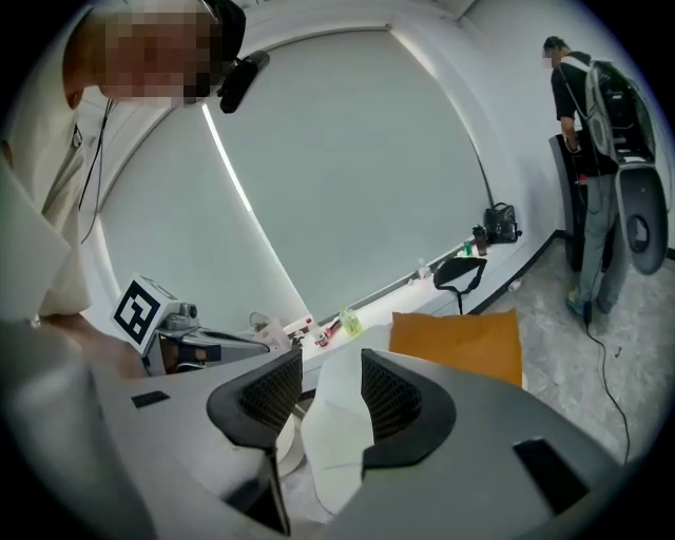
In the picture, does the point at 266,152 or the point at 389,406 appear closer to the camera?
the point at 389,406

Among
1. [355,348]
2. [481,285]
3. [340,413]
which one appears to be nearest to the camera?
[340,413]

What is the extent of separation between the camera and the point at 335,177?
809mm

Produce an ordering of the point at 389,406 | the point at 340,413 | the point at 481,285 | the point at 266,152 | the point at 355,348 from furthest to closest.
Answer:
the point at 481,285 > the point at 266,152 > the point at 355,348 > the point at 340,413 > the point at 389,406

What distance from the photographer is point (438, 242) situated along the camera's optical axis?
37.26 inches

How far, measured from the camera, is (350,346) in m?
0.638

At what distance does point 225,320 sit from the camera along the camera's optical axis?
0.977 metres

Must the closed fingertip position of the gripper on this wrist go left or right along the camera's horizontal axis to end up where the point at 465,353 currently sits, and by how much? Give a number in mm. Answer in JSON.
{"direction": "right", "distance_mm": 439}

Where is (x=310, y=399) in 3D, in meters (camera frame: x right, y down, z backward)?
(-0.189, 0.962, -0.963)

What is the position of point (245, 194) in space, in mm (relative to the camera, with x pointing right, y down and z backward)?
(-518, -416, -787)

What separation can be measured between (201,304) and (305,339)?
79.2cm

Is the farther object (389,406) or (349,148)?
(349,148)

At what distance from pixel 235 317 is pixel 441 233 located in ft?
4.990

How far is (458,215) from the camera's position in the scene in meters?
0.921

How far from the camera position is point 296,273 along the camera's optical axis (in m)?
0.906

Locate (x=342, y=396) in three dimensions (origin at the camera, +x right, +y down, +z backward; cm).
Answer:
(2.2, 47.5, -49.6)

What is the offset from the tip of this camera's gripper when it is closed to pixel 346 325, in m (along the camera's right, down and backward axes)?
(0.062, 0.261, -0.729)

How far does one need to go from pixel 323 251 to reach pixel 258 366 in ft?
2.718

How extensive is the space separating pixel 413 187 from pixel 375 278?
24.18 inches

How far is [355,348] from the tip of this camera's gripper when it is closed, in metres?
0.606

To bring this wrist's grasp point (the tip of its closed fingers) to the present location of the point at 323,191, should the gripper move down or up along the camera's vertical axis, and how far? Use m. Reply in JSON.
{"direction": "up", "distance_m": 0.472}

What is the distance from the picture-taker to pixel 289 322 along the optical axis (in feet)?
3.416

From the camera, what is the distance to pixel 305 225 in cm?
85.2

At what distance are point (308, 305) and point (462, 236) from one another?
116.7cm

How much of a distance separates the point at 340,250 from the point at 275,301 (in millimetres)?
535

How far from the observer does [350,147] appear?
775 millimetres

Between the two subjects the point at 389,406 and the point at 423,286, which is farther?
the point at 423,286
